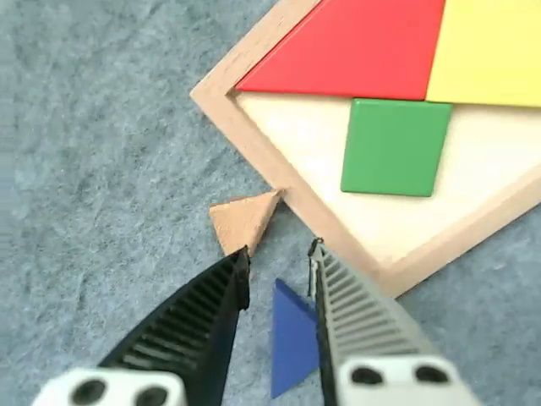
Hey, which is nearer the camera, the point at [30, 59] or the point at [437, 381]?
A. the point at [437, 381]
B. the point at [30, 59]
A
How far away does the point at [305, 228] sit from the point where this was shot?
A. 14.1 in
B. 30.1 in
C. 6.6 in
C
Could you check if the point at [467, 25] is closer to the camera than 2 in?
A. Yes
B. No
B
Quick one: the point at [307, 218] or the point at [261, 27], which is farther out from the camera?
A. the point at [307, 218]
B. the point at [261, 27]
A
